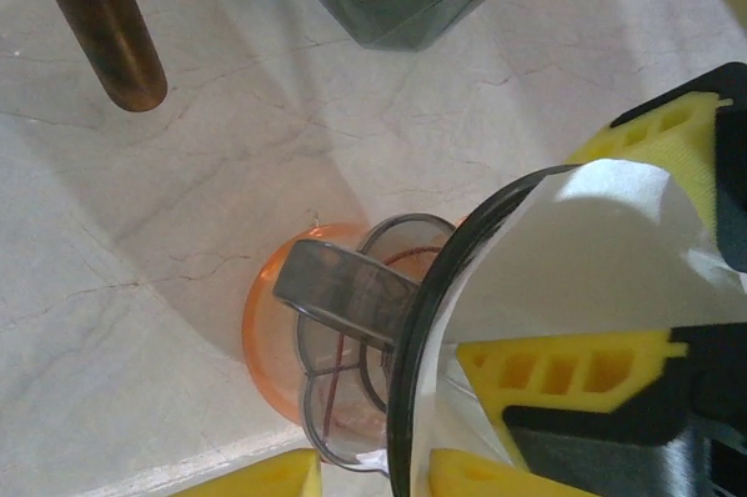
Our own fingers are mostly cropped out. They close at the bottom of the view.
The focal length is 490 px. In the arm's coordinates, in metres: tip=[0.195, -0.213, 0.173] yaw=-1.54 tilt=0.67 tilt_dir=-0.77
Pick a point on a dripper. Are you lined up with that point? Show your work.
Dripper: at (354, 300)
Where the gripper would land if it went straight down: (375, 474)
Offset right in the image ≈ -0.001 m
Offset up in the image ≈ 0.033 m
Image right, in the arm's axes = (cos(yaw), sin(yaw)) = (cos(-1.54), sin(-1.54)) = (0.031, -1.000)
Image up, in the arm's axes = (-sin(yaw), cos(yaw)) = (1.000, 0.031)
Move = offset right × image right + offset up × image up = -0.001 × (0.031, -1.000) + 0.033 × (1.000, 0.031) = (0.033, 0.002) m
Target = tip + move = (0.195, -0.213) + (0.033, 0.002) = (0.228, -0.211) m
Distance to move = √(0.033² + 0.002²) = 0.033 m
Lined up (within 0.02 m)? 0.033 ≥ 0.02, so no
